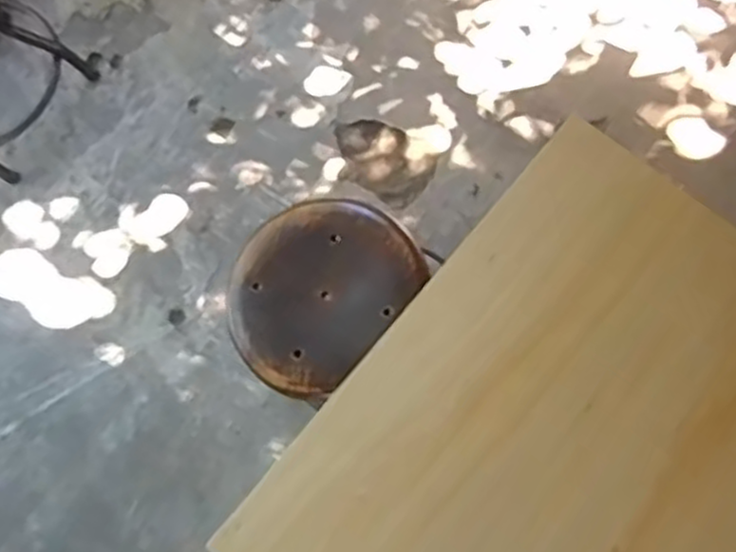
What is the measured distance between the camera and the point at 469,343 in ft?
2.516

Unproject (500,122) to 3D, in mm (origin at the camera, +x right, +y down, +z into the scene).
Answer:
(245, -285, 1325)

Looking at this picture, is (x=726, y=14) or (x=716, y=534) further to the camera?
(x=726, y=14)

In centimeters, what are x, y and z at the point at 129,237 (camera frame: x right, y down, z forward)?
(-42.5, -7.3, 143.4)

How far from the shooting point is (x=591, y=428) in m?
0.728

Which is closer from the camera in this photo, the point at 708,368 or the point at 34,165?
the point at 708,368

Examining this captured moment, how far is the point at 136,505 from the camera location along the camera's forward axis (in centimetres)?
129.7

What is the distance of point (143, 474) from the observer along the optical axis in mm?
1312

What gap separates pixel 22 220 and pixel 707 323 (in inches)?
49.27

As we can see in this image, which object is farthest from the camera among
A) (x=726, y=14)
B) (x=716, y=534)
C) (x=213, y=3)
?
(x=213, y=3)

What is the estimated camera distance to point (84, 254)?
144.4 centimetres

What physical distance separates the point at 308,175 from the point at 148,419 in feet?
1.659

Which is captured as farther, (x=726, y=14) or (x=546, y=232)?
(x=726, y=14)

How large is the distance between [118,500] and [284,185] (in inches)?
23.75

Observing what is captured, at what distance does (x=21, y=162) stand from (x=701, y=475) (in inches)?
52.11

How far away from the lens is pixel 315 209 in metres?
0.948

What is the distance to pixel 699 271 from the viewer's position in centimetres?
72.1

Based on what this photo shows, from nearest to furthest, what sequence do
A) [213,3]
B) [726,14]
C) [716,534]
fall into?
[716,534] < [726,14] < [213,3]

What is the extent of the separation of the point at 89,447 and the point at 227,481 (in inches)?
10.05

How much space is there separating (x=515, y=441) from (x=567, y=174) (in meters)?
0.286

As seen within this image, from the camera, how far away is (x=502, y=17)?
136.0cm

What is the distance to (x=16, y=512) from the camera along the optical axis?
135.7 centimetres

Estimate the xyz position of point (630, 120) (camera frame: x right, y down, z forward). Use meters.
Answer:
(0.479, -0.286, 1.273)
